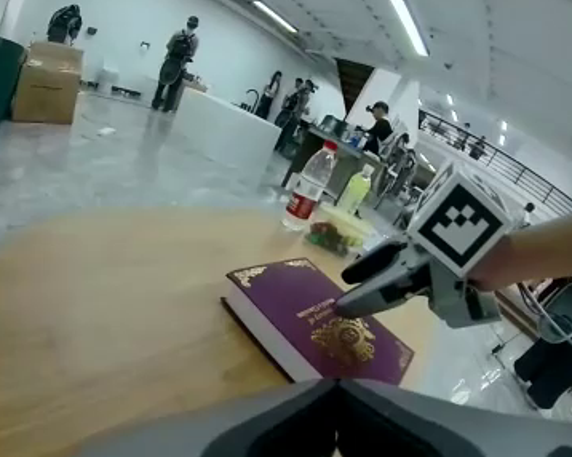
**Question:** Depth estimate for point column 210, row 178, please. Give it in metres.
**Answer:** Around 2.10 meters.

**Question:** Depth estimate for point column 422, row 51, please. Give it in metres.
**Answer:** Around 2.78 meters.

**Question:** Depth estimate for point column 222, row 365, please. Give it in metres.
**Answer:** Around 0.22 meters.

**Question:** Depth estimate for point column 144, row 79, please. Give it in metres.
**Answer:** Around 4.18 meters.

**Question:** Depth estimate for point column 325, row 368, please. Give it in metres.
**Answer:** Around 0.20 meters.

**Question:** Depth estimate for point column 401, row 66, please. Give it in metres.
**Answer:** Around 3.84 meters.

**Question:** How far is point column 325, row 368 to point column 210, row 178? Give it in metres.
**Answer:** Looks like 2.10 meters.

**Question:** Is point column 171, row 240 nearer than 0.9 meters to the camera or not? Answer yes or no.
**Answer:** Yes

